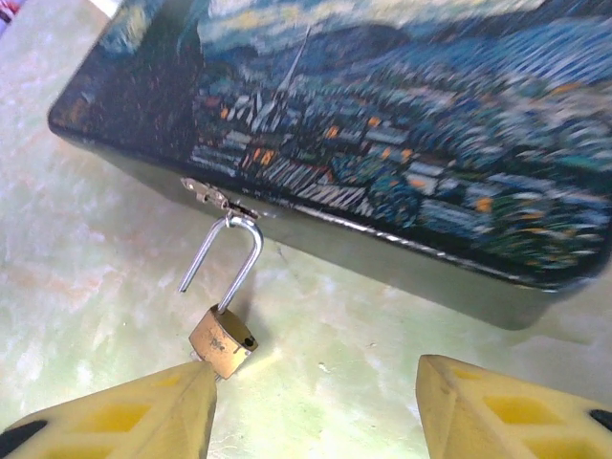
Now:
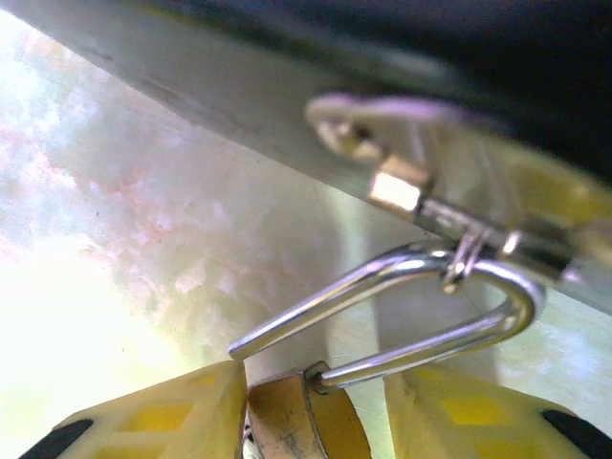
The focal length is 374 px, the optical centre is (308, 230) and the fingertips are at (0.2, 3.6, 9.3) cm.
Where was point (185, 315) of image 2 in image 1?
[162, 298]
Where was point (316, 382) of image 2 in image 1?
[216, 311]
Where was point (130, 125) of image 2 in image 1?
[139, 205]
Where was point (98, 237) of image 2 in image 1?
[115, 265]
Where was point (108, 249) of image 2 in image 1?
[121, 270]
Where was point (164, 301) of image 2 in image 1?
[151, 293]
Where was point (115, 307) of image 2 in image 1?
[123, 301]
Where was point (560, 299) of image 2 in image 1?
[322, 263]
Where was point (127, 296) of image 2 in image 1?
[131, 295]
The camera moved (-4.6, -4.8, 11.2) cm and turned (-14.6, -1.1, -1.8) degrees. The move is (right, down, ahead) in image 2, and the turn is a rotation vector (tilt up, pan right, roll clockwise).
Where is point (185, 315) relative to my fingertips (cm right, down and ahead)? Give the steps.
In image 1: (162, 298)
Lens distortion: small
Without the rotation = (162, 298) rotated by (14.6, 1.1, 1.8) degrees = (171, 197)
Disparity in y = 197 - 315 = -118 px
Pixels from centre = 197 - 230 = -33 px
Depth = (focal length · move down - pixels from centre · move ahead) / disparity = (374 · (-4.8) - (-33) · 11.2) / (-118) = (-1795.2 - (-369.6)) / (-118) = -1425.6 / (-118) = 12.1 cm
Right of the camera = (x - centre x) · depth / focal length = (185 - 308) · 12.1 / 374 = -4.0 cm
Down from the camera = (y - centre y) · depth / focal length = (315 - 230) · 12.1 / 374 = 2.8 cm
Offset = (right, down, depth) - fingertips = (-4.0, 2.8, 12.1) - (0.2, 3.6, 9.3) = (-4.2, -0.8, 2.8) cm
Between the fingers? no
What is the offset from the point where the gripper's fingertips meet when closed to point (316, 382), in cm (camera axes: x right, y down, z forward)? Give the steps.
In image 1: (216, 311)
Lens distortion: small
Without the rotation = (216, 311) rotated by (14.6, 1.1, 1.8) degrees = (224, 212)
Disparity in y = 212 - 382 = -170 px
Pixels from centre = 212 - 230 = -18 px
Depth = (focal length · move down - pixels from centre · move ahead) / disparity = (374 · (-4.8) - (-18) · 11.2) / (-170) = (-1795.2 - (-201.6)) / (-170) = -1593.6 / (-170) = 9.4 cm
Right of the camera = (x - centre x) · depth / focal length = (316 - 308) · 9.4 / 374 = 0.2 cm
Down from the camera = (y - centre y) · depth / focal length = (382 - 230) · 9.4 / 374 = 3.8 cm
Offset = (right, down, depth) - fingertips = (0.2, 3.8, 9.4) - (0.2, 3.6, 9.3) = (0.0, 0.2, 0.1) cm
Between the fingers? yes
